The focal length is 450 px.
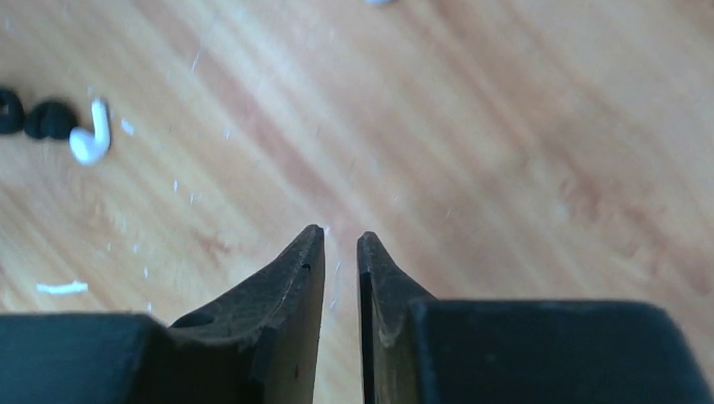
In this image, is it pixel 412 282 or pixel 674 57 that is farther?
pixel 674 57

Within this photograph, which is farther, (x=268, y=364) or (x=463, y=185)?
(x=463, y=185)

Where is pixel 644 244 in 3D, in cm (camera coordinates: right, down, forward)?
(13.1, 2.0, 20.2)

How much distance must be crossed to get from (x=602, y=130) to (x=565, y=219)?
0.141ft

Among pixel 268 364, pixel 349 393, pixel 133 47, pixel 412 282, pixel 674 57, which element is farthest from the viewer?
pixel 349 393

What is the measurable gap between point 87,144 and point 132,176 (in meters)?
0.027

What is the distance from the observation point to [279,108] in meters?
0.212

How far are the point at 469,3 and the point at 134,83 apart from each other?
6.56 inches

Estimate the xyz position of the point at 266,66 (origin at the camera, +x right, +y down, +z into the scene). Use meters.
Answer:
(-0.043, -0.064, 0.209)

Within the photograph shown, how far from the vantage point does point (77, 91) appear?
226 millimetres

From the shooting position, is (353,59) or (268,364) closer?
(268,364)

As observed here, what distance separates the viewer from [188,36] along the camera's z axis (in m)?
0.211

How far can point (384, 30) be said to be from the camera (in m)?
0.196

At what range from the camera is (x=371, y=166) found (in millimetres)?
213

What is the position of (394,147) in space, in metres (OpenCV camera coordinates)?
(0.018, -0.026, 0.209)

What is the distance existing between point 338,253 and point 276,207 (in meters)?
0.039

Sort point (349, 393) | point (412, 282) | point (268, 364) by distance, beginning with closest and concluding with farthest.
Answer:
point (268, 364) → point (412, 282) → point (349, 393)

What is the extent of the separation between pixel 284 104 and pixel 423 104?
66 millimetres

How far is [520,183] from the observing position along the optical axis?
0.204 m

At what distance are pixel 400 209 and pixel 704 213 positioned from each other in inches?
5.29

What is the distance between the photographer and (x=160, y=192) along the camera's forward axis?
23.3cm

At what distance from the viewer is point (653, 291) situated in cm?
20.7

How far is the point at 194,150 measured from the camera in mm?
224
